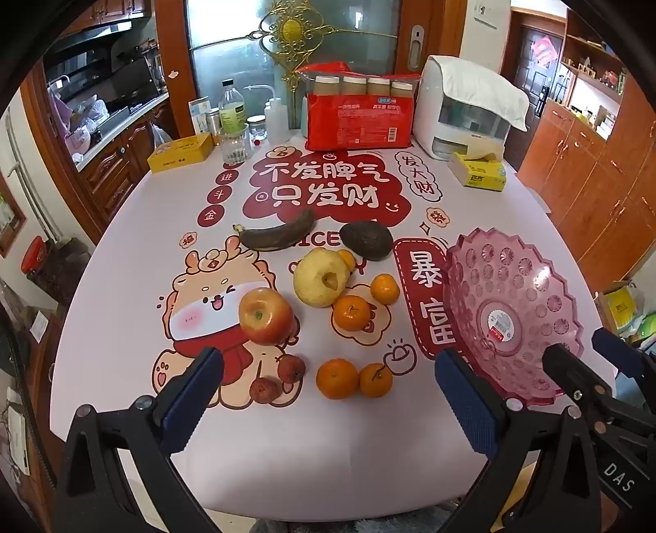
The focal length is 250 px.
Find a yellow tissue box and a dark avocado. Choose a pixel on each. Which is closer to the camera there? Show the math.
Yellow tissue box: pixel (187, 150), depth ≈ 53.2 cm
Dark avocado: pixel (370, 239), depth ≈ 34.9 cm
Comparison: 34.9 < 53.2
Closer: dark avocado
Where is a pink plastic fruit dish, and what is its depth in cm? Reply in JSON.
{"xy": [511, 306], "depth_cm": 33.0}
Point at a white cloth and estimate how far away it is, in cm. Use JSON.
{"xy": [472, 84], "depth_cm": 38.3}
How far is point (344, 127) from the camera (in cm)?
52.4
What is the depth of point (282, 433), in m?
0.239
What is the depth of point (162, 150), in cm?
53.8
